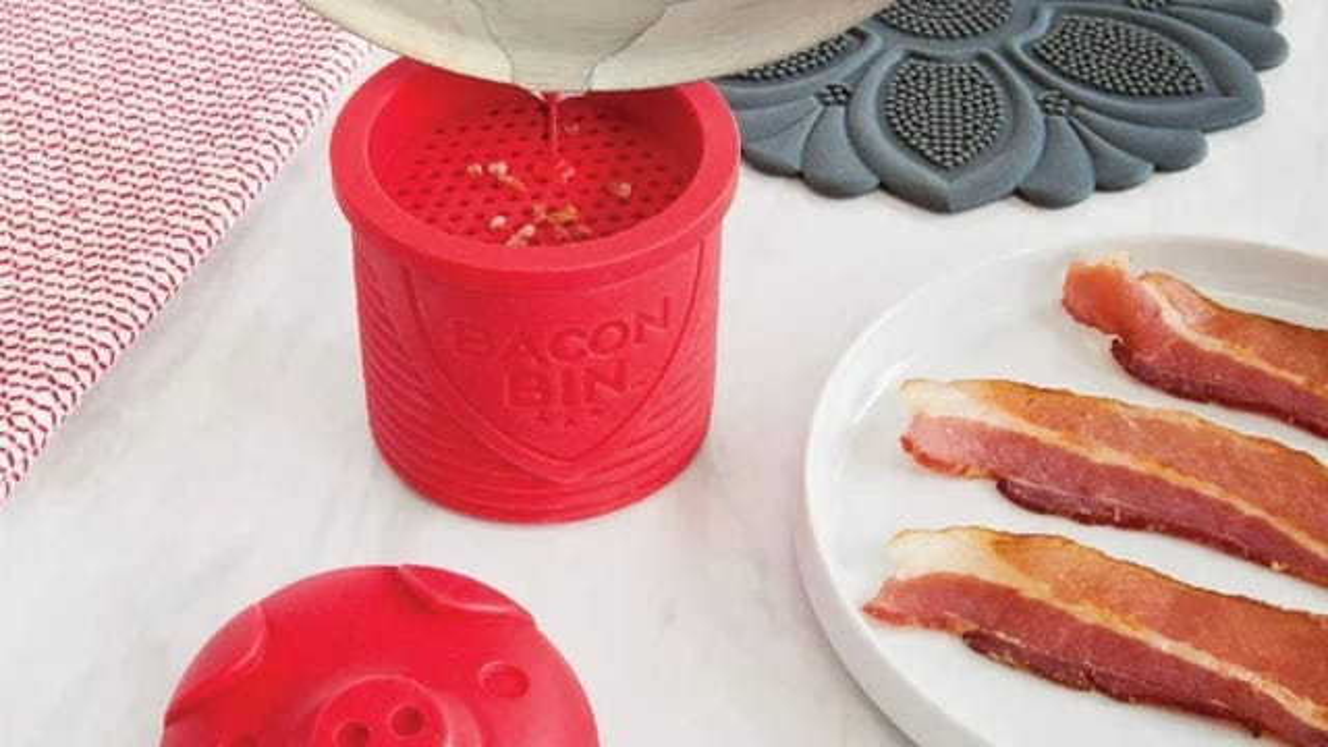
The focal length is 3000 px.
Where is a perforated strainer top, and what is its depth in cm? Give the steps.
Position in the image: (528, 179)
Edge pixels: (382, 177), (687, 171)
Size in pixels = sqrt((687 - 382)^2 + (177 - 171)^2) = 305 px
Physical size ≈ 7.5 cm
Distance = focal length * physical size / size in pixels = 3000 * 7.5 / 305 = 73.8 cm
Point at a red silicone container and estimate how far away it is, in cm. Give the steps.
Position in the image: (536, 285)
Edge pixels: (503, 86), (569, 517)
Size in pixels = sqrt((569 - 503)^2 + (517 - 86)^2) = 436 px
Physical size ≈ 10.5 cm
Distance = focal length * physical size / size in pixels = 3000 * 10.5 / 436 = 72.2 cm
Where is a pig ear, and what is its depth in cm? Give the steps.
Position in the image: (457, 594)
Edge pixels: (397, 575), (534, 619)
Size in pixels = sqrt((534 - 397)^2 + (619 - 575)^2) = 144 px
Physical size ≈ 3.2 cm
Distance = focal length * physical size / size in pixels = 3000 * 3.2 / 144 = 66.7 cm
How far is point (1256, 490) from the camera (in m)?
0.727
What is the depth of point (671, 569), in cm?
72.8
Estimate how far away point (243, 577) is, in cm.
72.1
